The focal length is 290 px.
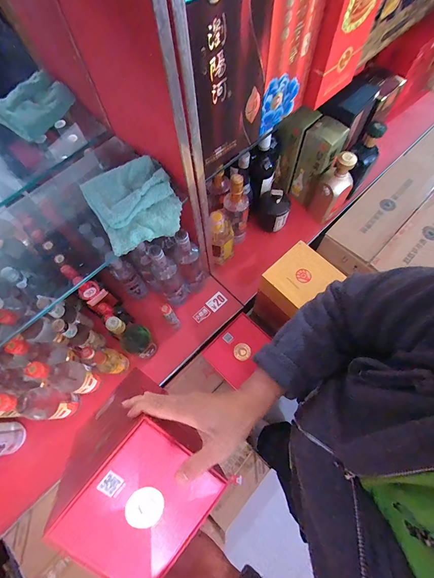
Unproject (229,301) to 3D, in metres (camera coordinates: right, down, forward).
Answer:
(0.040, 0.038, 0.901)

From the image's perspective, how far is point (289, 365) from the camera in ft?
1.16

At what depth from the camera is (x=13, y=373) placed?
2.183 ft

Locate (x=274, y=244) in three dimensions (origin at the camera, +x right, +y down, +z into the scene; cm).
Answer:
(20.0, -15.6, 101.4)

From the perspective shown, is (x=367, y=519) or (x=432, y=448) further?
(x=367, y=519)

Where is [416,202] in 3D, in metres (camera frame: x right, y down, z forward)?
(0.674, -0.294, 0.982)

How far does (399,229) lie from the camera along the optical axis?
93.7cm

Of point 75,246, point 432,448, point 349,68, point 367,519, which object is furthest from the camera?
point 75,246

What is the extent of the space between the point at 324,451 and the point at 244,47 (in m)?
0.54

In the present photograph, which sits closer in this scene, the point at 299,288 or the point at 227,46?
the point at 227,46

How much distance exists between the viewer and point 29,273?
2.493 ft

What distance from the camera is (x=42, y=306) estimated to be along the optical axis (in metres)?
0.70

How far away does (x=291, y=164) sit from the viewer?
924 mm

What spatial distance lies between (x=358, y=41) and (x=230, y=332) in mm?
677

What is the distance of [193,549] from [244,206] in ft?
2.44

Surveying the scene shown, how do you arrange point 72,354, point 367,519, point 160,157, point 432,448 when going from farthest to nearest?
point 72,354
point 160,157
point 367,519
point 432,448

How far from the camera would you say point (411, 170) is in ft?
3.41

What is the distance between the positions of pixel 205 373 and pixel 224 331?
264 mm

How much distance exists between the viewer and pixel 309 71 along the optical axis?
58.4cm

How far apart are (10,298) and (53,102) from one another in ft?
1.53

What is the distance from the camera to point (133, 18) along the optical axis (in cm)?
32.8

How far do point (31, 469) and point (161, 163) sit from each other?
1030 mm

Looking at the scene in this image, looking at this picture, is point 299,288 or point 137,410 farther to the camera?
point 299,288
